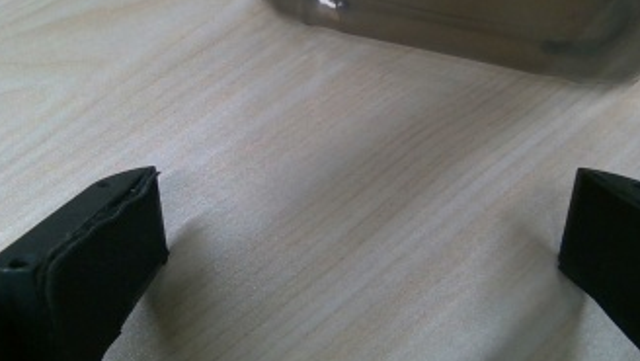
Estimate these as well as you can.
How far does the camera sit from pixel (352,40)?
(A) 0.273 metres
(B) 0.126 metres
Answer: B
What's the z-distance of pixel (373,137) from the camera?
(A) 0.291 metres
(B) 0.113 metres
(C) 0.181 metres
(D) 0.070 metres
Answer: B
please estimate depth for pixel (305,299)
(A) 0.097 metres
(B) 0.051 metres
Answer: A
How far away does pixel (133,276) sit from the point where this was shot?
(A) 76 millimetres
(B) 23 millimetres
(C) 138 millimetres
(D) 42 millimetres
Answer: A
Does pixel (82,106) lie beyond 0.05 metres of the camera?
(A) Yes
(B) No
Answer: A
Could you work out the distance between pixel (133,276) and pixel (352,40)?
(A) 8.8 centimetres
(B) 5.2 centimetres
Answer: A
